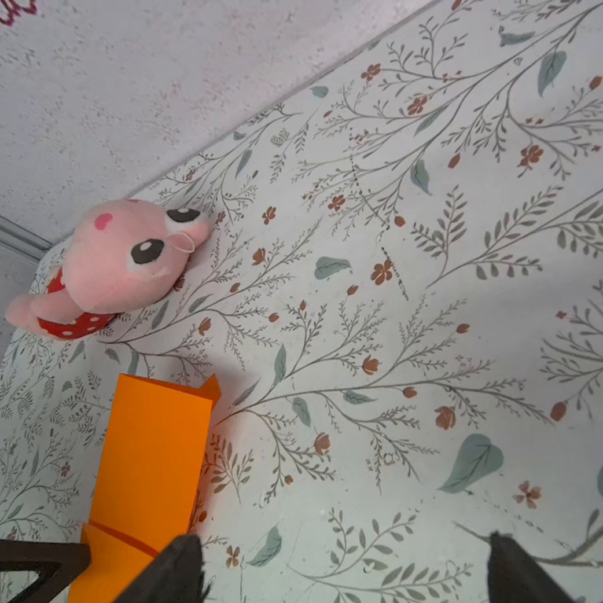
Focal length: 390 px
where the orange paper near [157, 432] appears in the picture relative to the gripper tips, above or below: above
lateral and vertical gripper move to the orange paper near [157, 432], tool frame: 12.8 centimeters left, 8.8 centimeters down
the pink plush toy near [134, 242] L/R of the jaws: left
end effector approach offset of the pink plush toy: 26.8 centimeters
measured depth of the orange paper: 26.9 centimeters
